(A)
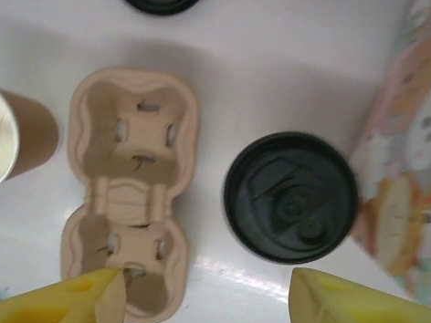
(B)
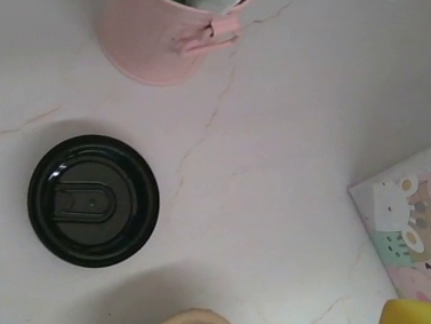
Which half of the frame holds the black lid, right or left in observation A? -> right
